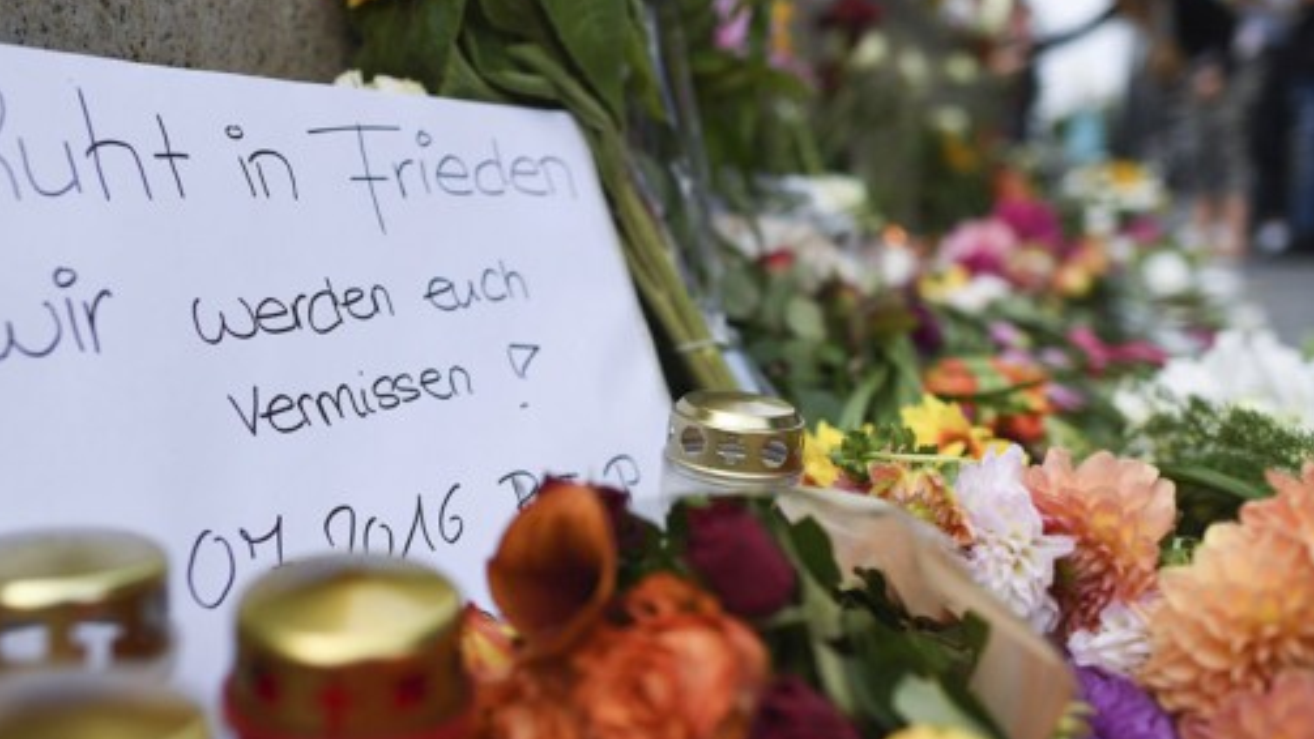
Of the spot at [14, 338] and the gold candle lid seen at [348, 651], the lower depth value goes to the gold candle lid seen at [348, 651].
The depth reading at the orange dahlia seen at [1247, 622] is 47.2 centimetres.
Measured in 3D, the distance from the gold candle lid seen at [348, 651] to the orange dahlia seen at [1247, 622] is 34.6 centimetres.
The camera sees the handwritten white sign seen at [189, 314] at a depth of 57.9 centimetres.
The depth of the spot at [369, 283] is 66.8 centimetres.
